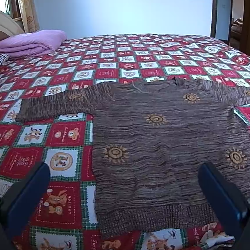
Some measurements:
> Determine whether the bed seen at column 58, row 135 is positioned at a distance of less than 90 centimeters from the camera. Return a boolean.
True
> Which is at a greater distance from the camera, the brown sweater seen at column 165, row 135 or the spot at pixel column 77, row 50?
The spot at pixel column 77, row 50
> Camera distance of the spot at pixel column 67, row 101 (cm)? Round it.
55 centimeters
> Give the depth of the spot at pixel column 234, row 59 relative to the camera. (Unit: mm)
863 millimeters
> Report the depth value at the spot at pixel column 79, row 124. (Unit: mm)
457 millimeters
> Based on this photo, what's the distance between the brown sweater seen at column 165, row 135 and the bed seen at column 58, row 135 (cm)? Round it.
26 centimeters
